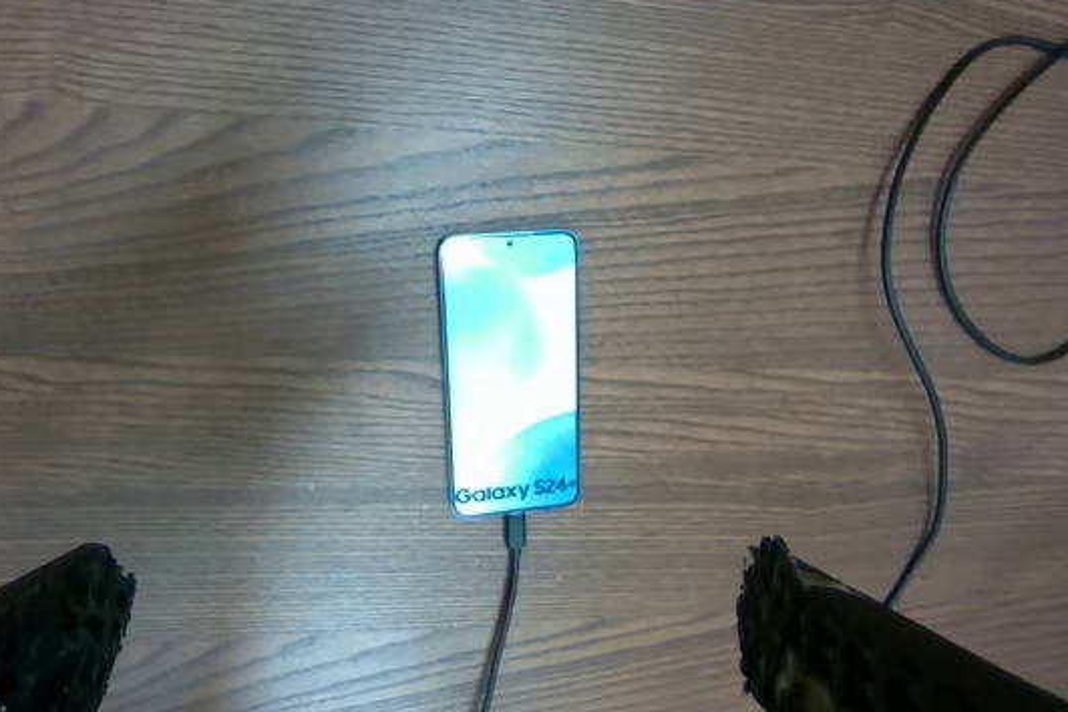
In the real world, how long is the phone in mm? about 156 millimeters
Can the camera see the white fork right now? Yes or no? no
